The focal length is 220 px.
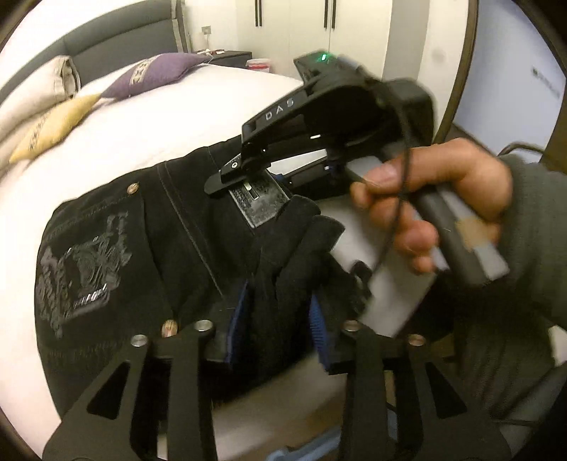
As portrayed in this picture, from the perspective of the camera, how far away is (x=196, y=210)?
159mm

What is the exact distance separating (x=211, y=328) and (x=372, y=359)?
5.7cm

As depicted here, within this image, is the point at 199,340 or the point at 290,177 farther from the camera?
the point at 290,177

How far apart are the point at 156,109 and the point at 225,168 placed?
410mm

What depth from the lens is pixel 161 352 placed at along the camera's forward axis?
62 millimetres

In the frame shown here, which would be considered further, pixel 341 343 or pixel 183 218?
pixel 183 218

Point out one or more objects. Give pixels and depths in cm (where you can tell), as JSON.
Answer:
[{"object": "yellow cushion", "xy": [53, 126]}, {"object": "purple cushion", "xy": [155, 72], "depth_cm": 61.4}, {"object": "grey upholstered headboard", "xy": [117, 38]}, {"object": "white-sheeted bed", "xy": [117, 141], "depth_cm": 30.7}, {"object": "black denim pants", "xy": [149, 244], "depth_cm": 13.9}]

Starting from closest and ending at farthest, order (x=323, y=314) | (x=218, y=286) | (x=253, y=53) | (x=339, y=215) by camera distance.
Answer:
(x=323, y=314) < (x=218, y=286) < (x=339, y=215) < (x=253, y=53)

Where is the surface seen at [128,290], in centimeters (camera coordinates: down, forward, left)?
(4.0, 12.0, 10.2)

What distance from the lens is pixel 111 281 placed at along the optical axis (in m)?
0.12

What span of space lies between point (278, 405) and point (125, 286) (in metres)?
0.12

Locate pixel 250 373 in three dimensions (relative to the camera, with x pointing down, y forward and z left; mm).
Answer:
(76, 100, 15)

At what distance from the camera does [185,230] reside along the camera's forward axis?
0.15m

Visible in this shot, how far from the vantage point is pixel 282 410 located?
96mm

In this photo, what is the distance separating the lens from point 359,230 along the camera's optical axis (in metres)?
0.17

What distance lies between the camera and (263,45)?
61.60 inches

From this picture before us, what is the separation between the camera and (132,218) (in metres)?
0.15

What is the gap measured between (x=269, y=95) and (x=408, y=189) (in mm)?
412
